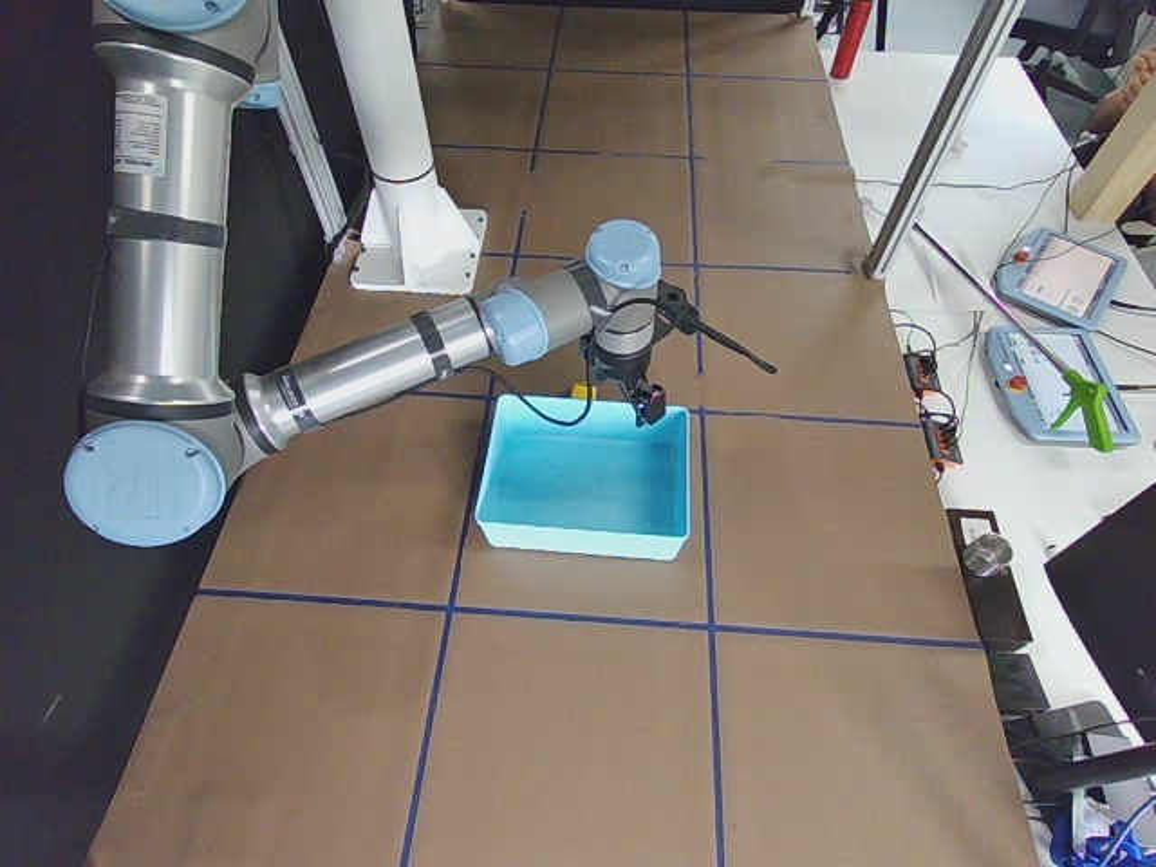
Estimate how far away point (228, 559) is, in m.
1.07
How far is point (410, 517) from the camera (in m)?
1.11
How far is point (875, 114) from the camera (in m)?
2.00
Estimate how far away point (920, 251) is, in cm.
164.5
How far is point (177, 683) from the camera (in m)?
0.96
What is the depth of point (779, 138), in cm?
176.1
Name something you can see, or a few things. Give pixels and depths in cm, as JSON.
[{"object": "wooden board", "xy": [1109, 183], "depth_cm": 164.6}, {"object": "black monitor corner", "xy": [1104, 582], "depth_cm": 90.7}, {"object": "aluminium frame post", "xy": [987, 37], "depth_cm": 102.9}, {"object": "metal cup", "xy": [987, 555], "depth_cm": 108.3}, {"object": "red cylinder", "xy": [853, 26], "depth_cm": 200.9}]
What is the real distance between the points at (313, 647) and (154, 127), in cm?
73.2
